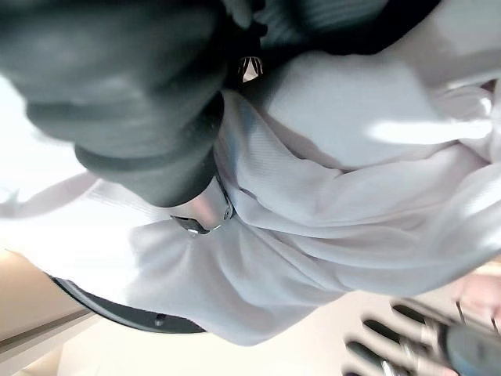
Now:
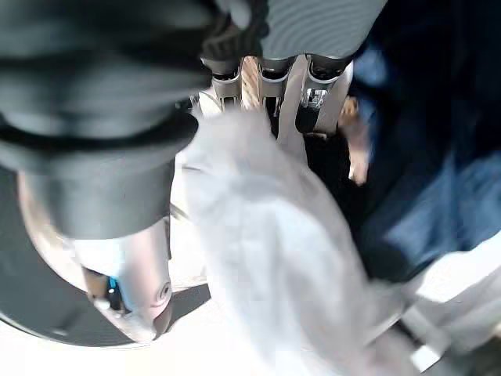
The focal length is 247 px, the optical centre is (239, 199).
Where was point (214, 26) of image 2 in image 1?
on the gripper
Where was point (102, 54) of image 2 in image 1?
on the gripper
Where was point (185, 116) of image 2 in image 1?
on the gripper
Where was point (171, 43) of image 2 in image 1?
on the gripper
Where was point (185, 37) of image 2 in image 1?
on the gripper
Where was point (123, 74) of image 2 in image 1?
moved
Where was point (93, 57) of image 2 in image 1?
on the gripper
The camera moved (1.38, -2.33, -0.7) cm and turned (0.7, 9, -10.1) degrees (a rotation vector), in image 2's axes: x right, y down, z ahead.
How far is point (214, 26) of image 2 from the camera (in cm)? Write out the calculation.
Same point in image 1: it moves with the camera, so can't triangulate
Estimated depth ≈ 5.4 cm
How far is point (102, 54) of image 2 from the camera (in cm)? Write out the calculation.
Same point in image 1: it moves with the camera, so can't triangulate
Estimated depth ≈ 4.2 cm
